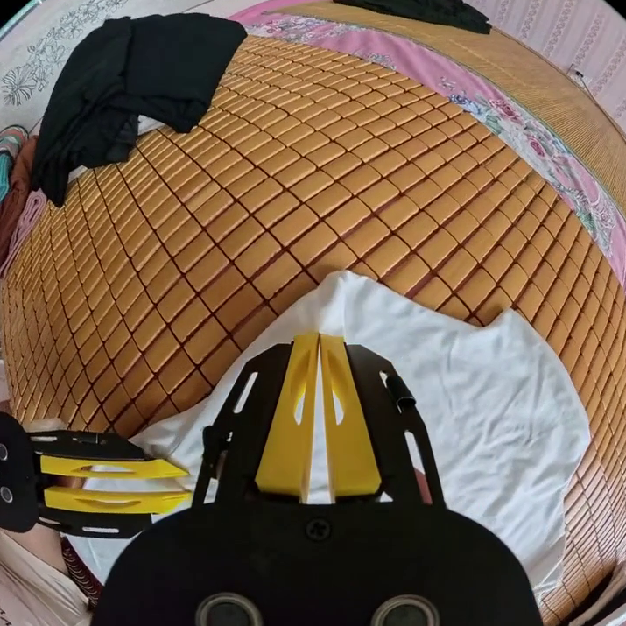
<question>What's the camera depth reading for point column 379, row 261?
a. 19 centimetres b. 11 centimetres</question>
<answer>a</answer>
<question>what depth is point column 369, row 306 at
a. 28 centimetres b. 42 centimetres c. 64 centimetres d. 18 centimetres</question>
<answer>d</answer>
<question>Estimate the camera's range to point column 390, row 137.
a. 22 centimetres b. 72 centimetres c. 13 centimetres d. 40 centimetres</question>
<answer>a</answer>
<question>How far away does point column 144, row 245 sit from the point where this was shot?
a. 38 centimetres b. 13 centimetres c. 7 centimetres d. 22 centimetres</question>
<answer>d</answer>
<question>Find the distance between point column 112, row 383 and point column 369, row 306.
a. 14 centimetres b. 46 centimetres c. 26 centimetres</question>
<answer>c</answer>
